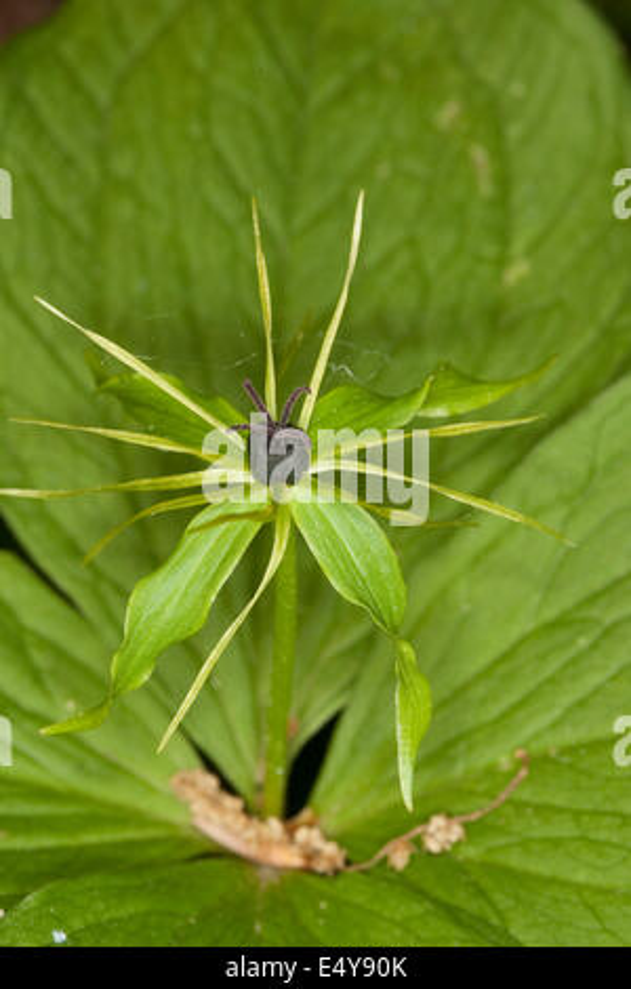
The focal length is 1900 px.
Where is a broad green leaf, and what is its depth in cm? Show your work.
Pixel: (173, 600)
Endpoints: (59, 733), (247, 503)
Size in pixels = sqrt((247 - 59)^2 + (733 - 503)^2) = 297 px
Actual size ≈ 3.4 cm
Distance from the camera = focal length * actual size / size in pixels = 1900 * 3.4 / 297 = 21.8 cm
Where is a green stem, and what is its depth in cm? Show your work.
Pixel: (280, 680)
Endpoints: (272, 815), (291, 531)
Size in pixels = sqrt((291 - 272)^2 + (815 - 531)^2) = 285 px
Actual size ≈ 3.6 cm
Distance from the camera = focal length * actual size / size in pixels = 1900 * 3.6 / 285 = 24.0 cm
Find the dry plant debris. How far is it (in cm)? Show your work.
Pixel: (308, 834)
Endpoints: (194, 821), (501, 804)
Size in pixels = sqrt((501 - 194)^2 + (821 - 804)^2) = 307 px
Actual size ≈ 4.3 cm
Distance from the camera = focal length * actual size / size in pixels = 1900 * 4.3 / 307 = 26.6 cm
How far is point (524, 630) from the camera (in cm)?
26.4
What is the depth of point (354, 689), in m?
0.282
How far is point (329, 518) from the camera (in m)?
0.219
